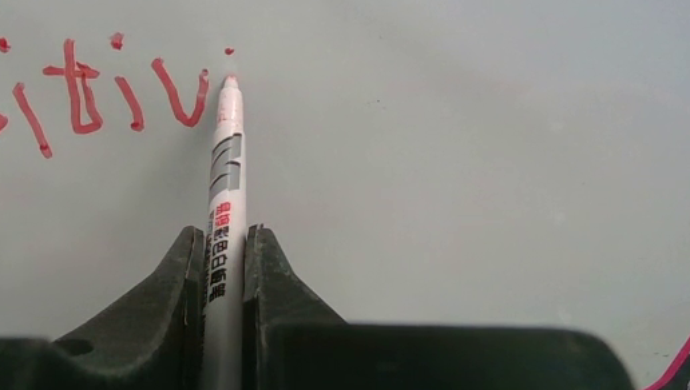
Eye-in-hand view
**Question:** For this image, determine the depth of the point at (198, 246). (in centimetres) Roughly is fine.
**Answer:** 13 cm

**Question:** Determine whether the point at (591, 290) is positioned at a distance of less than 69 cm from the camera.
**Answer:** yep

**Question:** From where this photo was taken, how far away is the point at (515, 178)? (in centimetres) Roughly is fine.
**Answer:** 25 cm

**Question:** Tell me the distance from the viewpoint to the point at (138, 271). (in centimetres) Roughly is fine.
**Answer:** 23 cm

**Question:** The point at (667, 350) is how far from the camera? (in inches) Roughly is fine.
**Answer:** 13 in

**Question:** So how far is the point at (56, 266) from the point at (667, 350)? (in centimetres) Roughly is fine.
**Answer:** 32 cm

